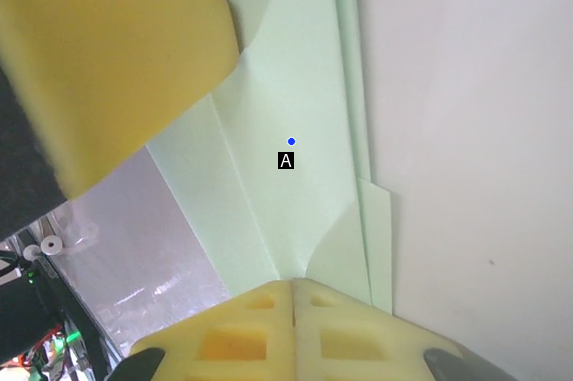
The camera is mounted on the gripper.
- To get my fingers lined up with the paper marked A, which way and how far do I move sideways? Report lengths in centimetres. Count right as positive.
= -0.1
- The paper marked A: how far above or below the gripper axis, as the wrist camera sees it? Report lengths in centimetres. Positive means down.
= -3.9
